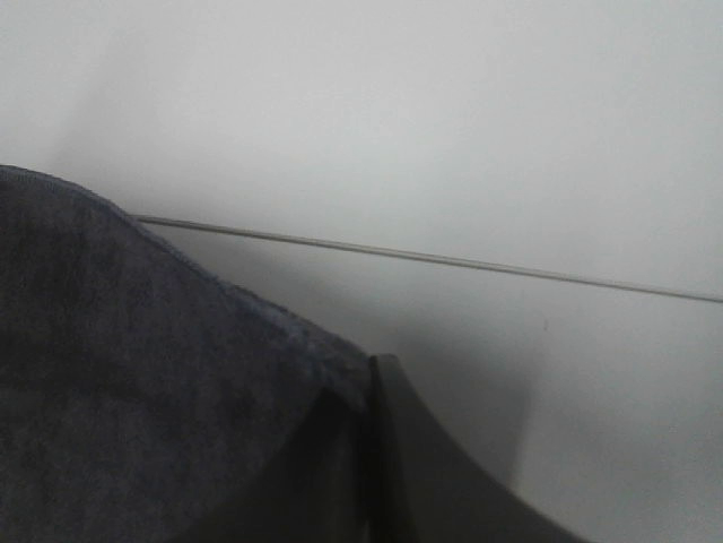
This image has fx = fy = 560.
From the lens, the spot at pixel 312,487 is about 72 millimeters away.
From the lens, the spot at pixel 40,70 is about 321 millimeters away.
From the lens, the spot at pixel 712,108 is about 193 millimeters away.
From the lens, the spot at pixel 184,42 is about 290 millimeters away.
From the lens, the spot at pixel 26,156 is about 297 millimeters away.
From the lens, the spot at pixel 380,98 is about 238 millimeters away.
